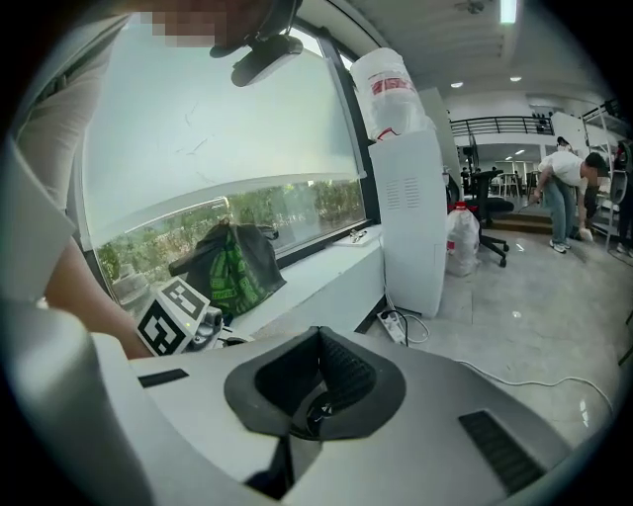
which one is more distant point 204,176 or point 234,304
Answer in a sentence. Ranking point 204,176 and point 234,304 by depth, the farther comes out as point 204,176.
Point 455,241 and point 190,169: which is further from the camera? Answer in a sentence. Of point 455,241 and point 190,169, the one with the larger depth is point 455,241.
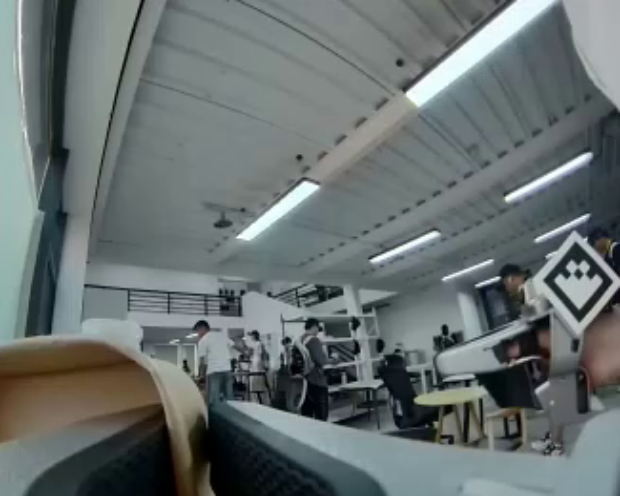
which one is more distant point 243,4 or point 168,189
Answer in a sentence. Ranking point 243,4 and point 168,189 by depth, the farther comes out as point 168,189.
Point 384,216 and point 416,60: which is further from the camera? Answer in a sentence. Of point 384,216 and point 416,60, the one with the larger depth is point 384,216.
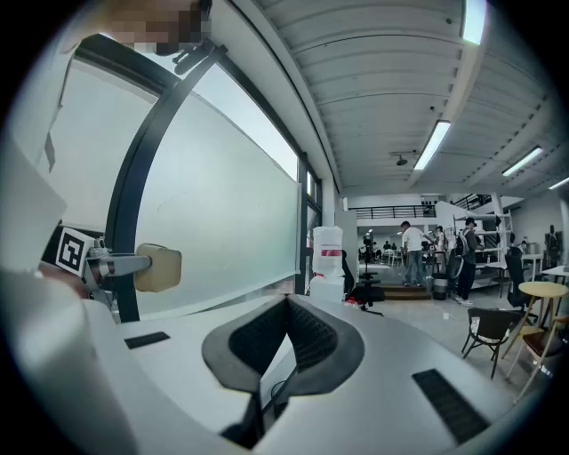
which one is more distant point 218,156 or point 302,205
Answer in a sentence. Ranking point 218,156 and point 302,205 by depth, the farther comes out as point 302,205.
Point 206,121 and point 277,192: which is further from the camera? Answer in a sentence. Of point 206,121 and point 277,192, the one with the larger depth is point 277,192.
